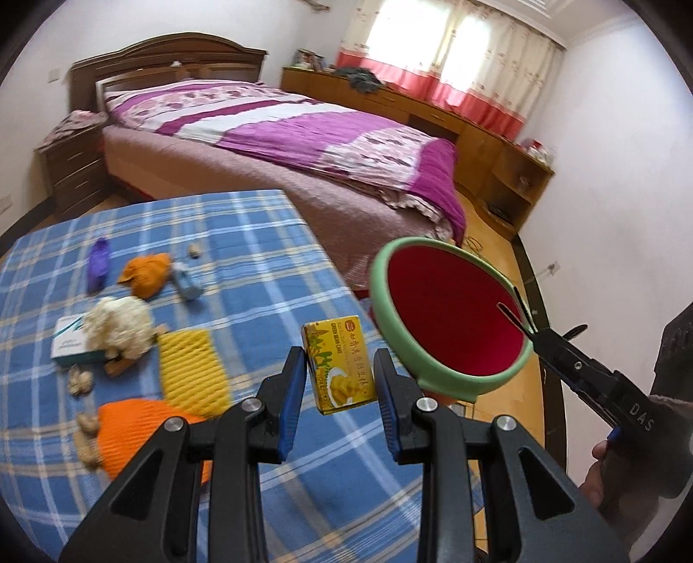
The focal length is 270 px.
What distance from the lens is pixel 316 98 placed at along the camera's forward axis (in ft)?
8.55

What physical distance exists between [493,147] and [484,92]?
0.84m

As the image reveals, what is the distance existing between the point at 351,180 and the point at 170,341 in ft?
2.23

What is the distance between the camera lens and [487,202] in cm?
234.1

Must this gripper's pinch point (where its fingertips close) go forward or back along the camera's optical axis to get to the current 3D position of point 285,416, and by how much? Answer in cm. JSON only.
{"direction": "back", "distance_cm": 5.7}

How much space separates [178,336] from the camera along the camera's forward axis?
198mm

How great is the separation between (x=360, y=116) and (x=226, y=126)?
1.15 m

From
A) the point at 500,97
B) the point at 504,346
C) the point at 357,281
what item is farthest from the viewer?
the point at 500,97

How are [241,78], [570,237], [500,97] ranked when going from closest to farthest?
[570,237], [241,78], [500,97]

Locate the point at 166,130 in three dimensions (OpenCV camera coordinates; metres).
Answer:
(-0.817, -0.719, 0.866)

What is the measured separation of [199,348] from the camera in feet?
0.67

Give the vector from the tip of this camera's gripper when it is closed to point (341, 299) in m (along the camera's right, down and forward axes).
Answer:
(-0.002, -0.020, 0.176)

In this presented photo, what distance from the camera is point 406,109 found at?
7.858 ft

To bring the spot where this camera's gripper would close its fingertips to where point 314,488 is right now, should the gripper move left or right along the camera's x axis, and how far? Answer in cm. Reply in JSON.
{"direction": "left", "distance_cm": 2.2}

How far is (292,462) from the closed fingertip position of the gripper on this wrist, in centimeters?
11.5

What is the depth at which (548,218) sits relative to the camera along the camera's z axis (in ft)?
5.04

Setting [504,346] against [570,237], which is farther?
[570,237]

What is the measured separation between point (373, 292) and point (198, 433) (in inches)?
9.78

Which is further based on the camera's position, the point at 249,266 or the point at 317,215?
the point at 317,215

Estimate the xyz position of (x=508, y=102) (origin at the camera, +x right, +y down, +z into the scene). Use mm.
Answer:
(1909, -2127, 2073)

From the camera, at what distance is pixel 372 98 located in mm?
2432

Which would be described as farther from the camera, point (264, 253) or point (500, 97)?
point (500, 97)

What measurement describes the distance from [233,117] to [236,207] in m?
1.05

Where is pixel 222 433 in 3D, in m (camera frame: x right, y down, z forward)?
(-0.035, 0.042, 0.062)

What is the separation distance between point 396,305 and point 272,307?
0.825 feet

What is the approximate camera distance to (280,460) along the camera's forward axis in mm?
64

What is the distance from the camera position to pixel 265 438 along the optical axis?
0.218ft
